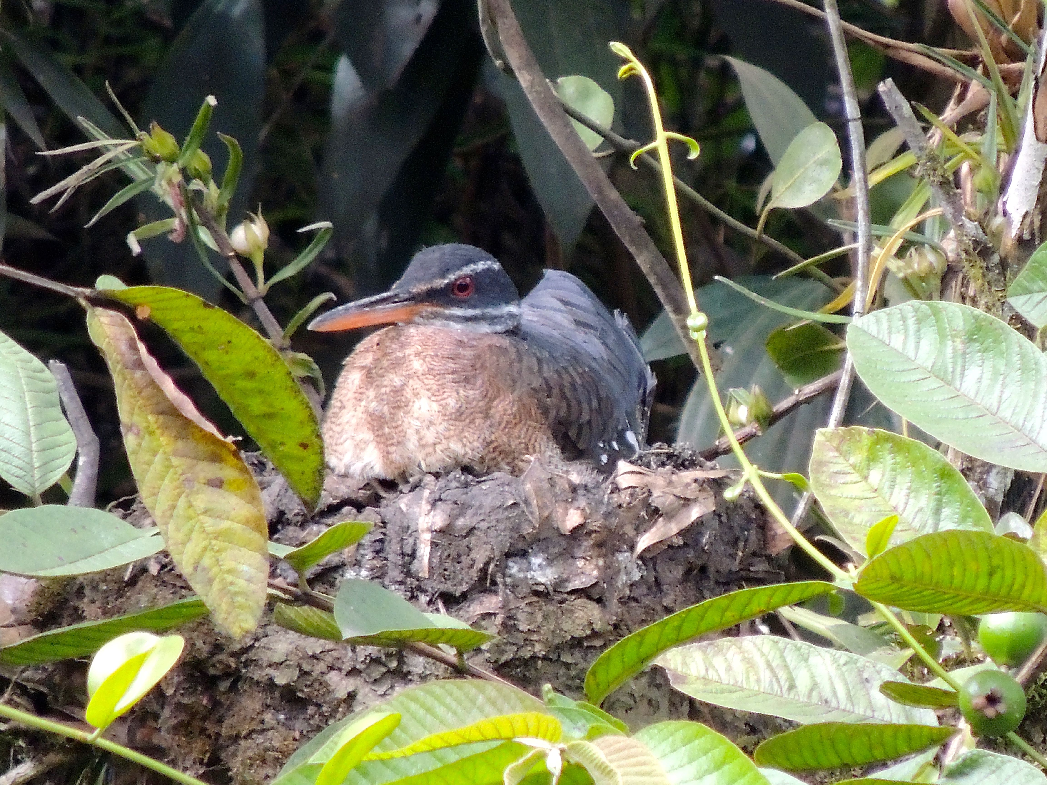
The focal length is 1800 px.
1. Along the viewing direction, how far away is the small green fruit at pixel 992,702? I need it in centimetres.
Close to 64.3 cm.
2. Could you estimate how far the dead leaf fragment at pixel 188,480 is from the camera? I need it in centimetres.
Somewhere near 64.6 cm.
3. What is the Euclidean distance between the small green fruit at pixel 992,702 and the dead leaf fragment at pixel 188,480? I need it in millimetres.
It's about 299 mm.
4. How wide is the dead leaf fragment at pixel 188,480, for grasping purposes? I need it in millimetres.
Best guess: 38 mm.
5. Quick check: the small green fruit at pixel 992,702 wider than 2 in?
no
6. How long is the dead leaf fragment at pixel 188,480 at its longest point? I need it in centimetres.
12.5 cm.
